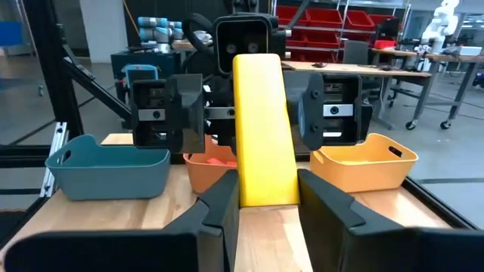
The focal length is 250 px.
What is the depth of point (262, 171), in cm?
10.2
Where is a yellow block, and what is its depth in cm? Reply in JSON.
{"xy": [266, 159], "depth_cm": 10.4}
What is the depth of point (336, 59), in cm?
405.4
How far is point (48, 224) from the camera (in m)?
0.39
